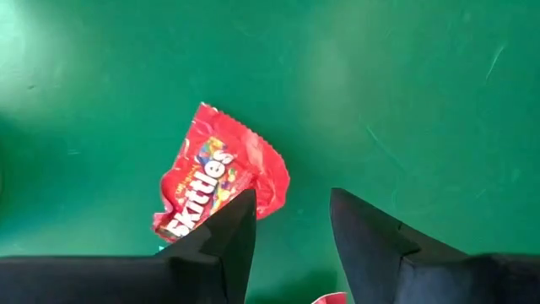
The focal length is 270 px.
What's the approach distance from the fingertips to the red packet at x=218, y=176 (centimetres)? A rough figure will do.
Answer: about 4 centimetres
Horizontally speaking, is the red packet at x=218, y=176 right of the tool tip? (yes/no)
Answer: no
